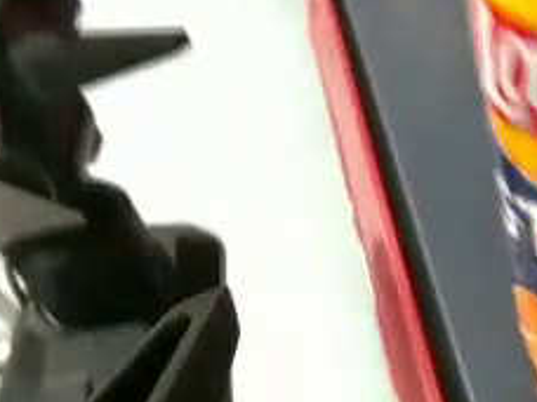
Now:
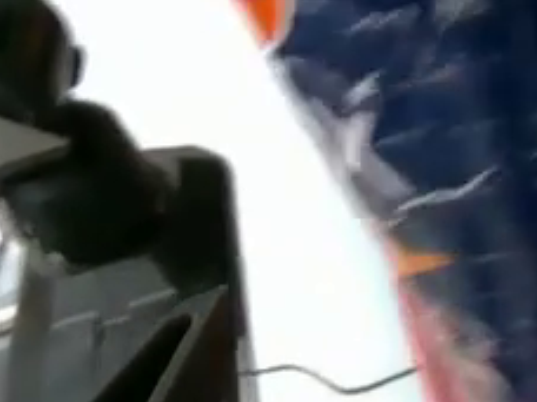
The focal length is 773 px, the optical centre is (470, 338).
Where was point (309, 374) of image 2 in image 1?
out of view
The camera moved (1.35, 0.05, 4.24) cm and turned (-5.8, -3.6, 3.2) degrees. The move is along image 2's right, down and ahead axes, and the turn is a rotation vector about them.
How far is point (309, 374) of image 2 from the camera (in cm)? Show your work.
Match in image 1: out of view, so can't triangulate
Depth by eye ~ 149.2 cm
